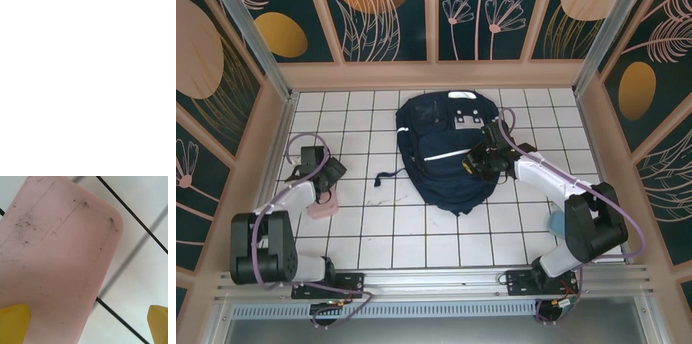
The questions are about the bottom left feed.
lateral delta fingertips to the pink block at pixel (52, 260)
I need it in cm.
My estimate is 2.7cm left.
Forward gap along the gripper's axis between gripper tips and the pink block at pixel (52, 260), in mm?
Close to 23mm.
